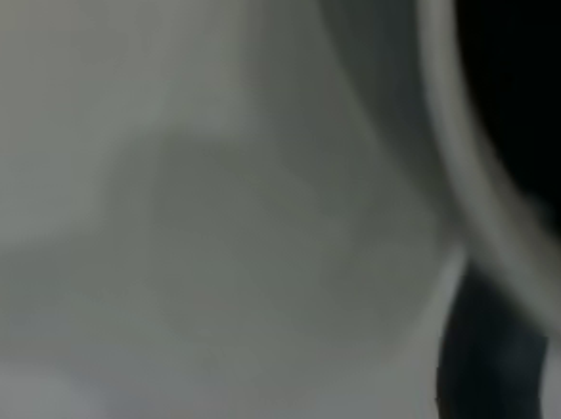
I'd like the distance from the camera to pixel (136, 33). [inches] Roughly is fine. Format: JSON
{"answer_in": 8}
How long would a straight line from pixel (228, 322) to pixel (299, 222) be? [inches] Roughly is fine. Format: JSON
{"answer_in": 1}
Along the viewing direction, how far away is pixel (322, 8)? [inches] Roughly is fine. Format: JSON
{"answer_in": 8}
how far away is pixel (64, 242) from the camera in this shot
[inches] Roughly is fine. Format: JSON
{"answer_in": 8}
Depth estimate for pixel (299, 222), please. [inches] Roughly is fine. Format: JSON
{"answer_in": 8}
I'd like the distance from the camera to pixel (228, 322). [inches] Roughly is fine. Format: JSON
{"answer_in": 9}
